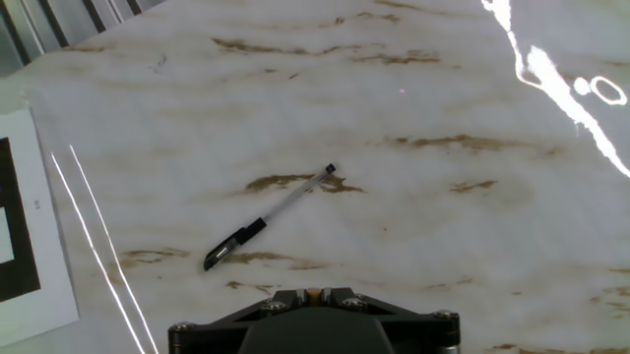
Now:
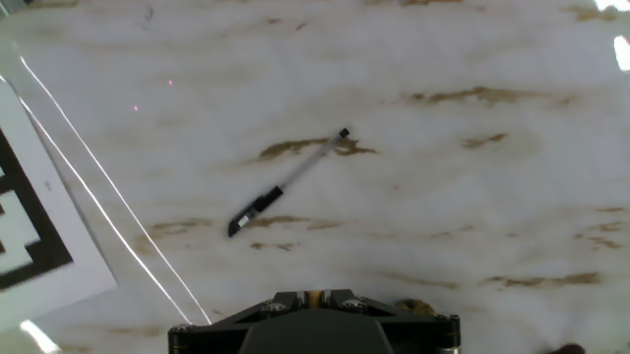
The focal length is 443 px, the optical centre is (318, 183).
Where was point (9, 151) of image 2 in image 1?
[10, 170]
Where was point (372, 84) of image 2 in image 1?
[359, 127]
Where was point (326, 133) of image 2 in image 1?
[313, 169]
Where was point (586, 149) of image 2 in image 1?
[583, 201]
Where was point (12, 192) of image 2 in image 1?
[2, 209]
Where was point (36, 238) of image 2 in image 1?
[11, 259]
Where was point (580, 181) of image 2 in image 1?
[582, 234]
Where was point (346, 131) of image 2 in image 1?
[332, 166]
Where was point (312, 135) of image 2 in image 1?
[300, 170]
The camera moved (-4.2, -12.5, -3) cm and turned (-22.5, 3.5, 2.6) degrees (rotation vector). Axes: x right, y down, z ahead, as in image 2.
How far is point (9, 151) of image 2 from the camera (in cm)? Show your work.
Match in image 1: (10, 170)
Lens distortion: small
Without the rotation = (10, 170) rotated by (22.5, -3.5, -2.6) degrees = (-68, -4)
Shift in y = -4 - 151 = -155 px
Pixels from centre = -4 - 183 = -187 px
Depth = (focal length * move down - pixels from centre * move ahead) / shift = (443 * (-12.5) - (-187) * (-3)) / (-155) = (-5537.5 - 561) / (-155) = -6098.5 / (-155) = 39.3 cm
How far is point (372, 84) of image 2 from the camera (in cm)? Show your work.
Match in image 1: (359, 127)
Lens distortion: small
Without the rotation = (359, 127) rotated by (22.5, -3.5, -2.6) degrees = (328, -71)
Shift in y = -71 - 84 = -155 px
Pixels from centre = -71 - 183 = -254 px
Depth = (focal length * move down - pixels from centre * move ahead) / shift = (443 * (-12.5) - (-254) * (-3)) / (-155) = (-5537.5 - 762) / (-155) = -6299.5 / (-155) = 40.6 cm
